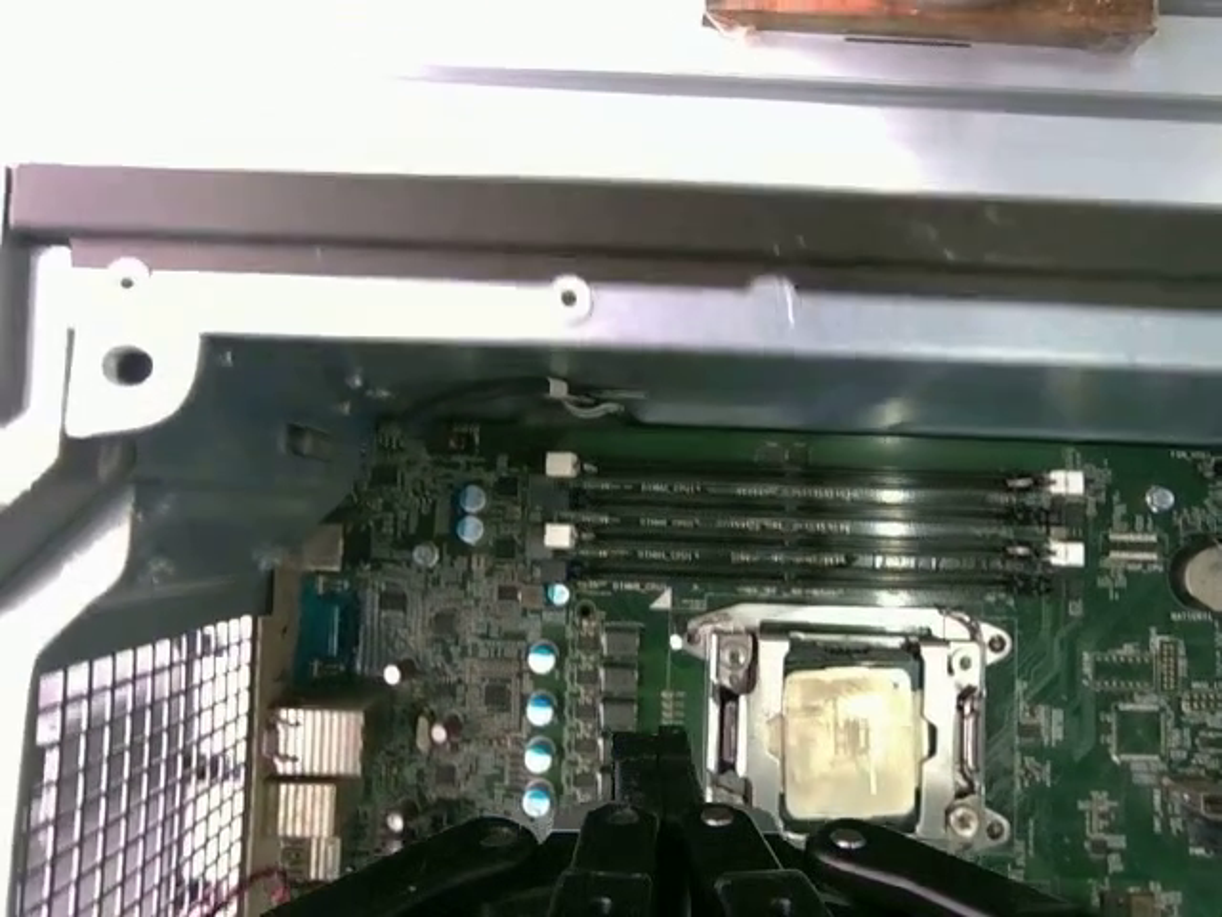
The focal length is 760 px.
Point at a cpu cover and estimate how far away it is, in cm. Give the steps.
Location: (837, 629)
Edges: (701, 723), (983, 731)
Span in pixels = √((983 - 701)² + (731 - 723)²) = 282 px
Physical span ≈ 8.4 cm
Depth = focal length × physical span / span in pixels = 760 × 8.4 / 282 = 22.6 cm
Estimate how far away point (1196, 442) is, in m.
0.232
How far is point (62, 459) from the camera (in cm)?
8.7
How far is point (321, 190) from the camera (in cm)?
8.4
